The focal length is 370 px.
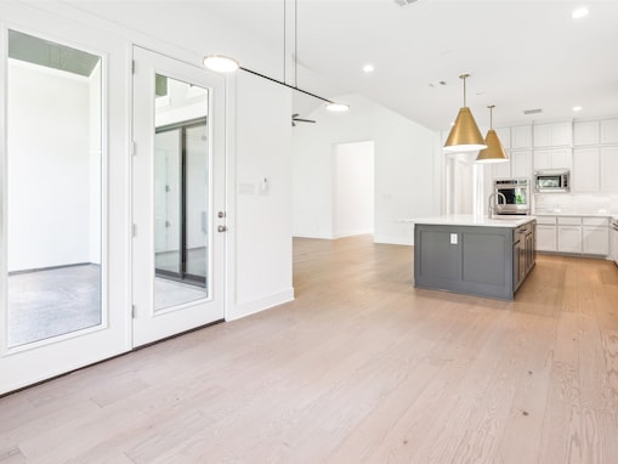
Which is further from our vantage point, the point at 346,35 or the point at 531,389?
the point at 346,35

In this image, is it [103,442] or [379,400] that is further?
[379,400]

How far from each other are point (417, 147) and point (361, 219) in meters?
3.82

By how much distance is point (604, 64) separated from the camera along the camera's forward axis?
14.4 feet

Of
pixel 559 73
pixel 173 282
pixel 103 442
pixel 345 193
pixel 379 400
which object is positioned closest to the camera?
pixel 103 442

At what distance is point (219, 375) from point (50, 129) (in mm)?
2261

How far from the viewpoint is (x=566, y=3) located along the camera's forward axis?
309 cm

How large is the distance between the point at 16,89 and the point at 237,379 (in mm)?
2324

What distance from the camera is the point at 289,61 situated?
4.33 metres

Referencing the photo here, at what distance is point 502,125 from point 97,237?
7966 mm

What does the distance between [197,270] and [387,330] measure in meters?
1.86

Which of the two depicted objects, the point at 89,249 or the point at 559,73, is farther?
the point at 559,73

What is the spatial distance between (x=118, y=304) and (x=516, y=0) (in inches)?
161

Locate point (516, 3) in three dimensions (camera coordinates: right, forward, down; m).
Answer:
(1.80, 3.12, -1.98)

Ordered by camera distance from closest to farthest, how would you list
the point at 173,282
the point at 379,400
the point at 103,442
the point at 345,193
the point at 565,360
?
the point at 103,442
the point at 379,400
the point at 565,360
the point at 173,282
the point at 345,193

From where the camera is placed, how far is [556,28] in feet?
11.5

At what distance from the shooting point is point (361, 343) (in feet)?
9.96

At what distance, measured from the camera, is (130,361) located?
274 cm

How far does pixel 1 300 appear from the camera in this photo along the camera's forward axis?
223cm

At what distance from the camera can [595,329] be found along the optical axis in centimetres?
321

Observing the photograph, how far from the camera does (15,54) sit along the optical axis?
91.0 inches

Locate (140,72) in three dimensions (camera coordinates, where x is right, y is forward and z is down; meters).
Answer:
(-1.29, 2.86, -1.23)

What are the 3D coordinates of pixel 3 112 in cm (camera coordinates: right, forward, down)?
(-179, 220, -70)
